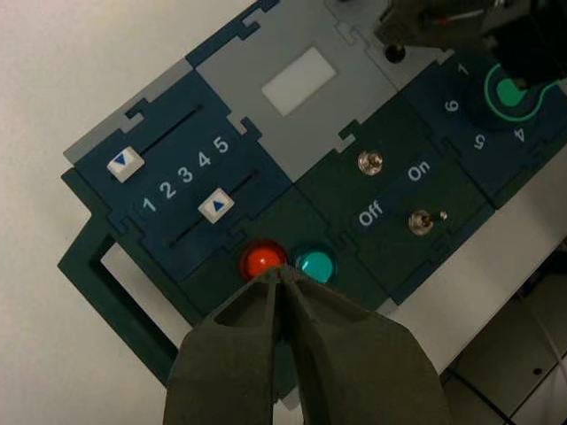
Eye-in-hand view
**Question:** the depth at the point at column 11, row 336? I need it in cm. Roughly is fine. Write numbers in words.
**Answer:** twenty-nine centimetres

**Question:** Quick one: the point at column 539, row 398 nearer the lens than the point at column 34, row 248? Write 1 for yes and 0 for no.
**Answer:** 0

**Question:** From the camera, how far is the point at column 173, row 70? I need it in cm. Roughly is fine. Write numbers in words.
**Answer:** twenty-four centimetres

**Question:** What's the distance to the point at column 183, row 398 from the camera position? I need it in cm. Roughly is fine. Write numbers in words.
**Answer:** seven centimetres

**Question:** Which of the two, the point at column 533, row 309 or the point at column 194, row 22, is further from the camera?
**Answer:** the point at column 533, row 309

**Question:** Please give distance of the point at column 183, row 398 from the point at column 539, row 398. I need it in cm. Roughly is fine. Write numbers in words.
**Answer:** sixty-six centimetres

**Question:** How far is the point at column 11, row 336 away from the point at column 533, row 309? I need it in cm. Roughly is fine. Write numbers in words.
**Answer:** seventy-three centimetres

